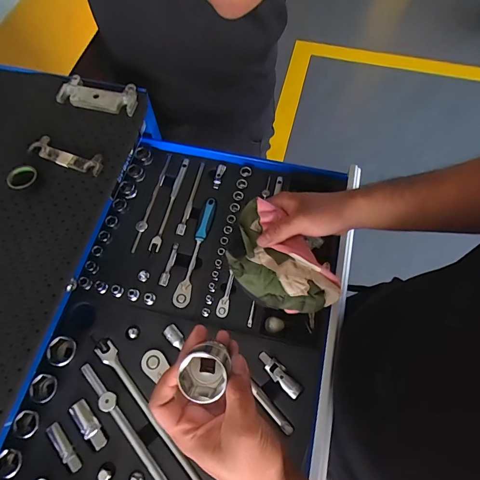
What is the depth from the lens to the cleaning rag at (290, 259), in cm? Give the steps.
Edges: (238, 226), (339, 298)
Actual size parallel to the image plane: about 16.1 cm
Apparent size = sqrt((339 - 238)^2 + (298 - 226)^2) = 124 px
Focal length: about 350 px
Distance = focal length * actual size / apparent size = 350 * 16.1 / 124 = 45.4 cm
